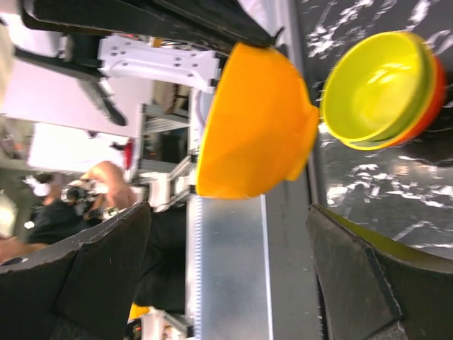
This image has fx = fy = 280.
the yellow-green round plastic bowl at 371,88 ahead of fingertips along the tool axis = 0.201 m
the yellow-green round plastic bowl at 371,88 lateral offset from the jaws = Right 0.170 m
